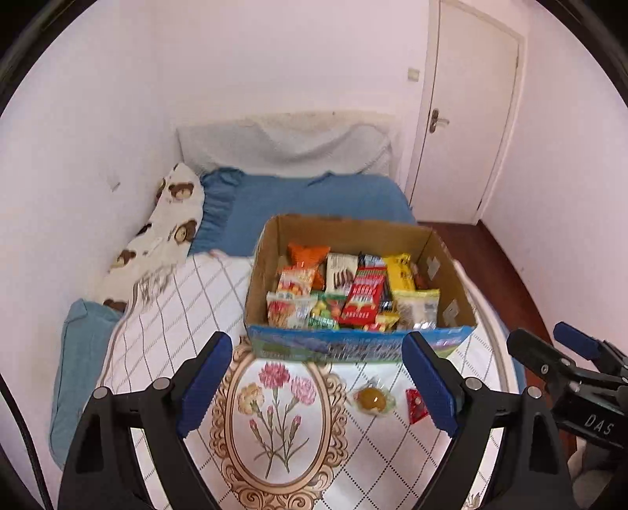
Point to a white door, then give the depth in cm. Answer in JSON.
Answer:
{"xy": [466, 117], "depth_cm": 124.2}

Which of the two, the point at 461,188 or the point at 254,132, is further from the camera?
the point at 461,188

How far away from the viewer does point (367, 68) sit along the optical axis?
1.074 m

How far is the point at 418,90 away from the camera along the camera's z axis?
115.7 centimetres

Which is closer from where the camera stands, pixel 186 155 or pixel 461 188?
pixel 186 155

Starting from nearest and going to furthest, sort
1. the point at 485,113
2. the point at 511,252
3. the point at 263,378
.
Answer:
the point at 263,378
the point at 485,113
the point at 511,252

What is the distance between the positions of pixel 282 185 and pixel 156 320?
1.178 meters

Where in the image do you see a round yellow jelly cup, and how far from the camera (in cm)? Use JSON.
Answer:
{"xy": [373, 399], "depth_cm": 30.3}

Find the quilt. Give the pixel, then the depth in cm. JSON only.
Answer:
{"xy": [283, 423], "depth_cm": 29.5}

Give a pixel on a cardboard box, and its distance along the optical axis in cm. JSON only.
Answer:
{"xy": [357, 345], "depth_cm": 29.9}

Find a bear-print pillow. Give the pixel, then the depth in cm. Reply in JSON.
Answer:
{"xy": [169, 235], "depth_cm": 103.1}

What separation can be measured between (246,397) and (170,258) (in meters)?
0.875

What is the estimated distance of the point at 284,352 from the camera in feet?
1.068

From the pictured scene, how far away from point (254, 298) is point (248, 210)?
1.012m

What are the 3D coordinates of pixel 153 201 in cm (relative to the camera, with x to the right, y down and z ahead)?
(-92.9, -37.0, 113.4)

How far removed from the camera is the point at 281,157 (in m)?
1.436

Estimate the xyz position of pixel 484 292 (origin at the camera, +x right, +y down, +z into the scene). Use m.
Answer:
(1.210, 0.194, 1.402)

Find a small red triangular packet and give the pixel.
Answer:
(417, 404)

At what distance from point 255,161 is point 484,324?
1.519m

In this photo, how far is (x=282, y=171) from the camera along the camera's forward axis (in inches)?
59.24

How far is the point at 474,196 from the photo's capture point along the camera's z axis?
1.757m

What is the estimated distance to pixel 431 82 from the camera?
43.25 inches

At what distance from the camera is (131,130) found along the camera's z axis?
827mm
